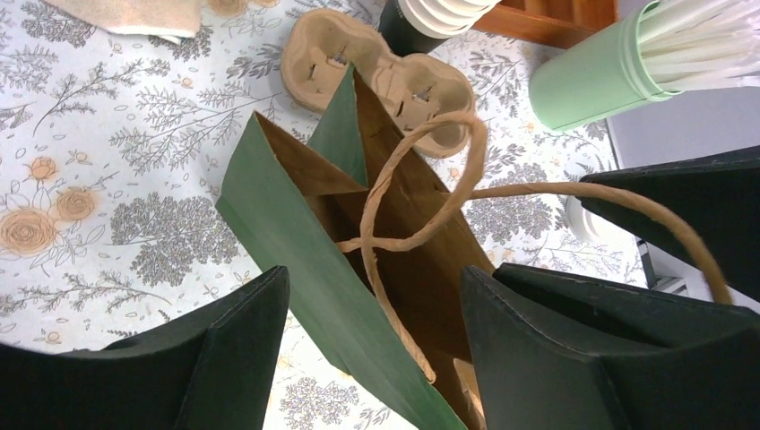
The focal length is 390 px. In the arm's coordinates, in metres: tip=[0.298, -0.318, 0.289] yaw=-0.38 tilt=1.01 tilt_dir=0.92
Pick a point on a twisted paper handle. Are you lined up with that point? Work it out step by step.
Twisted paper handle: at (367, 246)
Going straight down, the gripper lands at: (356, 265)
Error right in the image ≈ -0.003 m
Error up in the image ≈ 0.008 m
Image right, in the arm's axes = (cos(yaw), sin(yaw)) = (cos(-0.38), sin(-0.38)) = (0.929, -0.371)
Image up, in the arm's axes = (-sin(yaw), cos(yaw)) = (0.371, 0.929)
Move = error right × image right + error up × image up = -0.003 × (0.929, -0.371) + 0.008 × (0.371, 0.929) = (0.000, 0.009) m
Goal = tip + move = (0.298, -0.318) + (0.000, 0.009) = (0.298, -0.309) m
Length of the move = √(0.000² + 0.009²) = 0.009 m
Lined up (within 0.02 m)? 0.009 < 0.02, so yes
